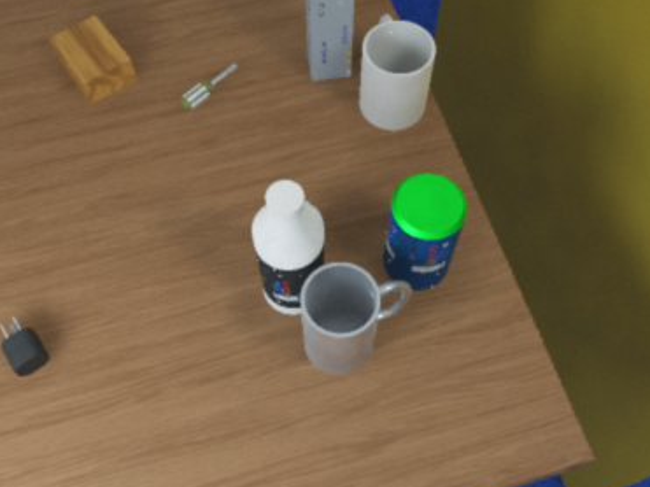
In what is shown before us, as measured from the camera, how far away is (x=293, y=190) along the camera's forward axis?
0.580 metres

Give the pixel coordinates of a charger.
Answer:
[23,351]

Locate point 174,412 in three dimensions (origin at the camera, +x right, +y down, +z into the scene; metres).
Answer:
(-0.137, 0.153, 0.684)

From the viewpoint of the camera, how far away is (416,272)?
0.692 meters

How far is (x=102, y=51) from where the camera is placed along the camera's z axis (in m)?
0.821

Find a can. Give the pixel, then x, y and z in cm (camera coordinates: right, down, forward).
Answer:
(423, 230), at (8.3, -1.1, 62.7)

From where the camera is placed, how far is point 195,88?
0.825m

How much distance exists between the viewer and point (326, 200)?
78.0 cm

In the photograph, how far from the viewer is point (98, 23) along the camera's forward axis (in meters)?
0.839

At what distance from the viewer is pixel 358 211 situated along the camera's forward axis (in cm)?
77.4

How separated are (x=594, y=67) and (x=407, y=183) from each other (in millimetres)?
366

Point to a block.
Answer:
[93, 58]

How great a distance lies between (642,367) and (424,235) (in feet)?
1.596

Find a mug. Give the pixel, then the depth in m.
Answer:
(346, 310), 0.722 m

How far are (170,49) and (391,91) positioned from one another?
0.946 ft

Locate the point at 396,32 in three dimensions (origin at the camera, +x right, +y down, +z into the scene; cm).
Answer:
(7.7, -22.6, 77.8)

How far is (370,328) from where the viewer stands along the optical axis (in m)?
0.616
